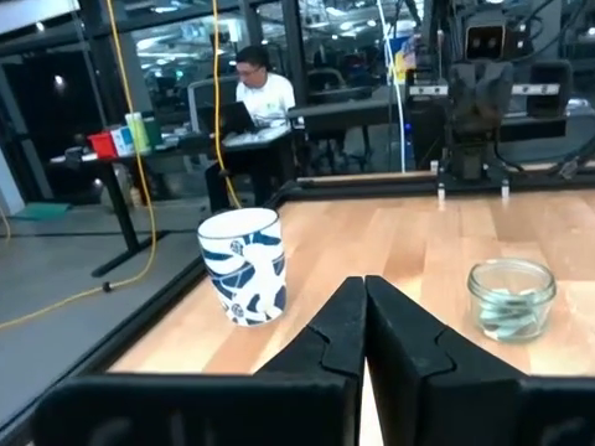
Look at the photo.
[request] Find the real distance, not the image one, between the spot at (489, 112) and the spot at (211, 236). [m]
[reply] 0.34
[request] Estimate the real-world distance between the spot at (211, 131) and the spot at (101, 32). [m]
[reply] 2.14
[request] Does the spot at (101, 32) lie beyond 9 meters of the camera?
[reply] Nope.
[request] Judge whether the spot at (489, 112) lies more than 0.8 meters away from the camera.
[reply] Nope.
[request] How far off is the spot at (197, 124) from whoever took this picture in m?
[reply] 2.75
